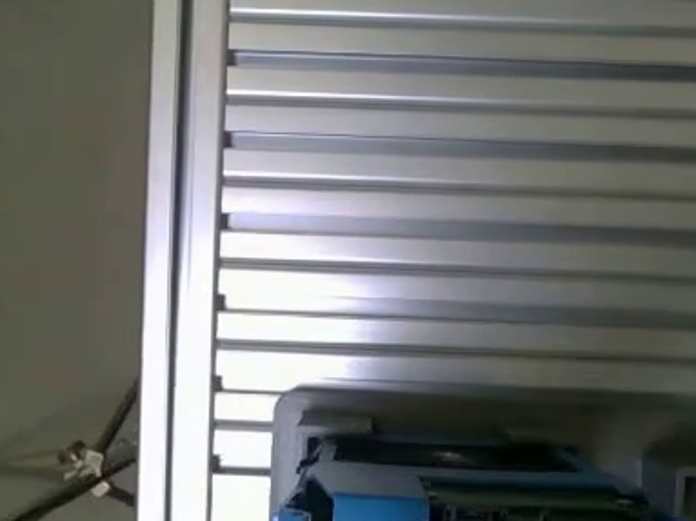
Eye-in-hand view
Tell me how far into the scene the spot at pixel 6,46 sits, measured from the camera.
Depth: 1.210 m.

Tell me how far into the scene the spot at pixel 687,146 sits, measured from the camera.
Depth: 0.352 m.

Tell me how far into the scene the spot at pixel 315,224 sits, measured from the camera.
Depth: 0.354 m.

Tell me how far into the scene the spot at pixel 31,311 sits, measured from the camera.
Depth: 1.168 m.

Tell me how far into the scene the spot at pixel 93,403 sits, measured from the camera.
Depth: 1.153 m.

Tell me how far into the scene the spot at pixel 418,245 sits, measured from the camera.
Depth: 0.352 m.

